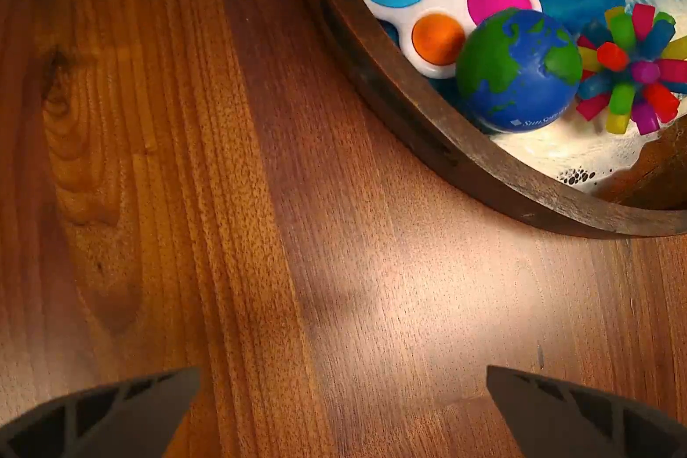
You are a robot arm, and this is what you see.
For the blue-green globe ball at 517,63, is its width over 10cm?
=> Nope
